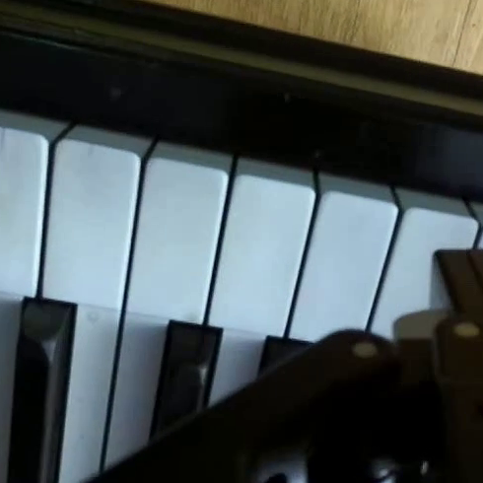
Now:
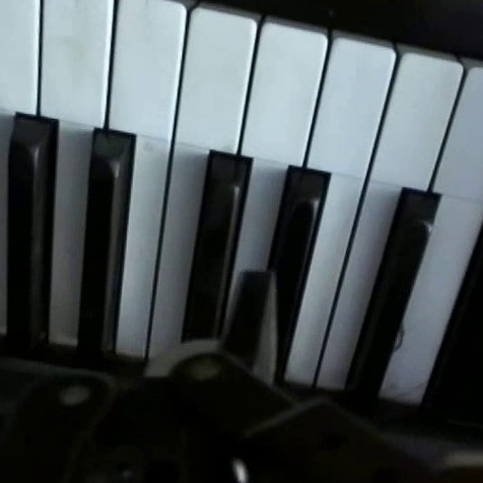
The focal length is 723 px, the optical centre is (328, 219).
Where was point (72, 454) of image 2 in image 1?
on the gripper
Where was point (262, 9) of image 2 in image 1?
[233, 150]
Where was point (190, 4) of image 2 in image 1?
[145, 150]
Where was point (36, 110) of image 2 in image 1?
out of view
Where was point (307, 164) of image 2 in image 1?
[289, 333]
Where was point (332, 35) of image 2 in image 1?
[320, 185]
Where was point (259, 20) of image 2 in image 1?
[230, 168]
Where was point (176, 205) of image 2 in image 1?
[128, 383]
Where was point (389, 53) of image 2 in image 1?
[390, 208]
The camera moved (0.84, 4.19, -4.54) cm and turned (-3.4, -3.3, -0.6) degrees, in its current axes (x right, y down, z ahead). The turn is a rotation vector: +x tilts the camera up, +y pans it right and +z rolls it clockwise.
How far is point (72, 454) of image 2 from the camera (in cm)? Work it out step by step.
Match in image 1: it moves with the camera, so can't triangulate
Estimated depth ≈ 9.5 cm
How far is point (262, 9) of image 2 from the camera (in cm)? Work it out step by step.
Match in image 1: (233, 150)
Lens distortion: small
Corrected for the turn = (233, 150) rotated by (3.4, 3.3, 0.6) degrees = (276, 106)
Parallax in y = 106 − 9 = 97 px
Pixels from centre = 106 − 219 = -113 px
Depth = (focal length × move down − pixels from centre × move ahead) / parallax = (723 × 4.19 − (-113) × (-4.54)) / 97 = (3029.37 − 513.02) / 97 = 2516.35 / 97 = 25.9 cm
